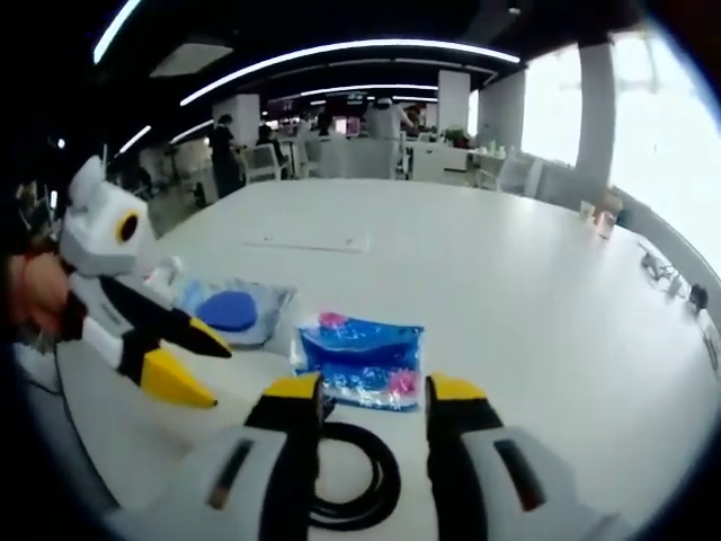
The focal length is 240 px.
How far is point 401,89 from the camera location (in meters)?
4.319

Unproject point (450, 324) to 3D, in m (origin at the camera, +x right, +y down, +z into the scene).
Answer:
(0.104, 0.066, 0.292)

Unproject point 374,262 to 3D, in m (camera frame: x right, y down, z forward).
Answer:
(0.007, -0.020, 0.416)

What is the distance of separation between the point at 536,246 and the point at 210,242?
0.826 metres

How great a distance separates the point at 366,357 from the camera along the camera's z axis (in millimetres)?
230

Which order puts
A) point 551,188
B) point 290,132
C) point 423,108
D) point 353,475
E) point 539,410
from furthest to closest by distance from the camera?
point 423,108 > point 290,132 > point 551,188 > point 539,410 > point 353,475

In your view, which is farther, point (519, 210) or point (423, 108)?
point (423, 108)

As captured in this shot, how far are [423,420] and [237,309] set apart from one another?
28.1 centimetres

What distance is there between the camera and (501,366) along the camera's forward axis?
0.231 m

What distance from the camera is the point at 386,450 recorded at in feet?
0.518

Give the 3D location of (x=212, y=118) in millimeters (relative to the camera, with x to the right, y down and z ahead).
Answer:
(-3929, -3843, 3916)

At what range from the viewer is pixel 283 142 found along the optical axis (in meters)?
3.069

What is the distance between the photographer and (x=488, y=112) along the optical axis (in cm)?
407.9

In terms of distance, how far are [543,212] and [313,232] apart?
802 millimetres

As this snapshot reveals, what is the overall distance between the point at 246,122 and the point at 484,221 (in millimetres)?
6114

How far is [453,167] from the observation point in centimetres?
467.3

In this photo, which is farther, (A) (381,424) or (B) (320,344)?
(B) (320,344)

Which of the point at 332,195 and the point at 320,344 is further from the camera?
the point at 332,195

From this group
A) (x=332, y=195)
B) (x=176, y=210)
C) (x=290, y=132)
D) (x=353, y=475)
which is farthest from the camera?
(x=176, y=210)

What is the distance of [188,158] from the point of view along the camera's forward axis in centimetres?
374.7

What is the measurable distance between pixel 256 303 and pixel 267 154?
2.701 metres

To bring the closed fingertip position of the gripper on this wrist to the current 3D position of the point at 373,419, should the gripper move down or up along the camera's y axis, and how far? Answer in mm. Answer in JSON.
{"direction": "down", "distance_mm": 84}

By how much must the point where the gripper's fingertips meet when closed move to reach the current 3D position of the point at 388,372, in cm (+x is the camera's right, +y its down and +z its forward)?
(0.7, 4.6, 10.0)

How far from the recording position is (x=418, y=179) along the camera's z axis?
2813mm

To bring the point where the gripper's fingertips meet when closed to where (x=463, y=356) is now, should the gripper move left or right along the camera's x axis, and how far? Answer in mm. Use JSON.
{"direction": "right", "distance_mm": 98}

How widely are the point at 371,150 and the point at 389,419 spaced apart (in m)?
1.281

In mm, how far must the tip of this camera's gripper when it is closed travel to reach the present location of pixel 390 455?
100
